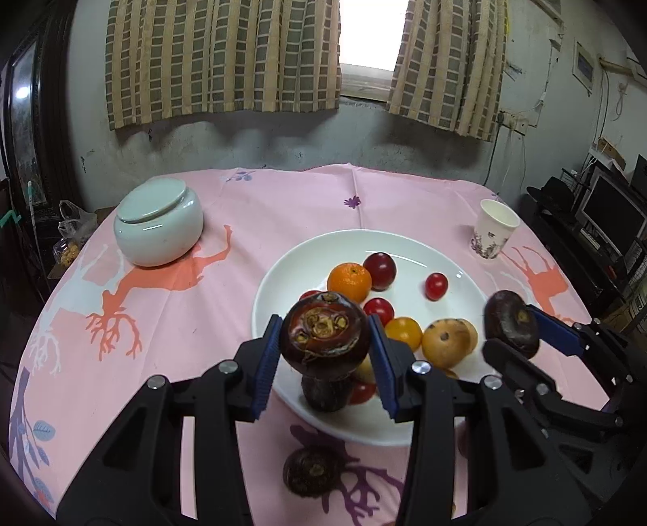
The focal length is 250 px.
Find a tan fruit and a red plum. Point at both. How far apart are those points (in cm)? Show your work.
Tan fruit: pixel (445, 343), depth ~ 18.0 cm
Red plum: pixel (379, 270), depth ~ 26.5 cm
Offset across the image ~ 7.0 cm
Depth offset = 26.5 - 18.0 = 8.5 cm
Total distance = sqrt(offset across the image**2 + depth offset**2) = sqrt(7.0**2 + 8.5**2) = 11.0 cm
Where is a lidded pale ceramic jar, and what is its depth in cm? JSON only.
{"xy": [159, 223], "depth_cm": 25.1}
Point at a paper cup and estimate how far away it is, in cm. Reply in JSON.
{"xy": [494, 231], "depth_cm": 29.8}
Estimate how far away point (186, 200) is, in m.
0.287
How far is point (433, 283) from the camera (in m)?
0.266
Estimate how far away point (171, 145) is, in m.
0.790
